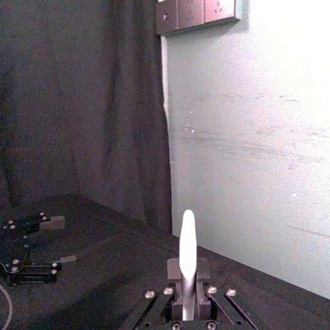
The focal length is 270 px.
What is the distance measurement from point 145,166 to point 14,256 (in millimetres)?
624

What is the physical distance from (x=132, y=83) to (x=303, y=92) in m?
0.488

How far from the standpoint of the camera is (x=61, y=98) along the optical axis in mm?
774

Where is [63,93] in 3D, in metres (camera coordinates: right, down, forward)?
(-0.289, -0.203, 0.773)

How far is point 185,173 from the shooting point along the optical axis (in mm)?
920

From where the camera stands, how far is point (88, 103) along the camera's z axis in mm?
814

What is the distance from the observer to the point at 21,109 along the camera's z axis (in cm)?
72.5

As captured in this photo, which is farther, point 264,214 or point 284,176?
point 264,214

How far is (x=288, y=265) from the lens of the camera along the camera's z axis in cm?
73.9

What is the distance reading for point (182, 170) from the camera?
0.928m

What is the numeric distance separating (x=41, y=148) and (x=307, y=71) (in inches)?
28.58

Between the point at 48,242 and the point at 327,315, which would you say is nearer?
the point at 327,315

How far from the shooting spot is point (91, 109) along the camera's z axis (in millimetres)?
822

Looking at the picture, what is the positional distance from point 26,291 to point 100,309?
132 millimetres

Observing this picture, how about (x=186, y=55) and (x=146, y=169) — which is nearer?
(x=186, y=55)

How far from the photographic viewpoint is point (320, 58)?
0.590 metres

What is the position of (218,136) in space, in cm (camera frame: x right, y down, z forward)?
(15.9, -8.5, 80.6)

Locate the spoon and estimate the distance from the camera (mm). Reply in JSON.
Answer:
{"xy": [187, 245], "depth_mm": 153}
